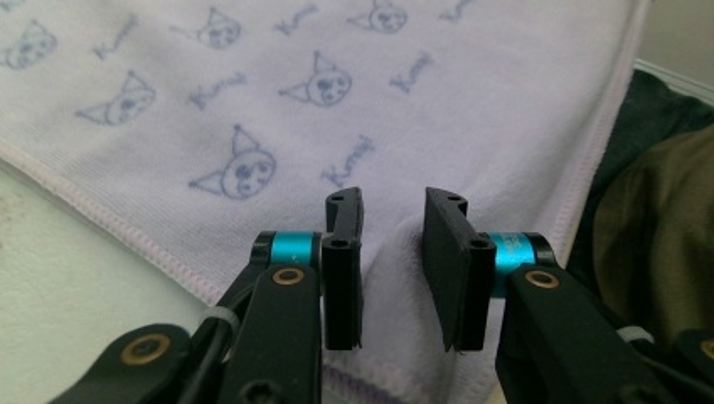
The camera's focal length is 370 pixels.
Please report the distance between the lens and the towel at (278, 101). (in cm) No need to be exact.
15
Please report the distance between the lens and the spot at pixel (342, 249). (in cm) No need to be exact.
7
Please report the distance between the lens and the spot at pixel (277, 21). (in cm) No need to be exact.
17
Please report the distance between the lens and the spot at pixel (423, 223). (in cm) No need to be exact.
11
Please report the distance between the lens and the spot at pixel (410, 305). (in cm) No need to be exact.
9
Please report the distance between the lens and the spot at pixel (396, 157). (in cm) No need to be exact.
13
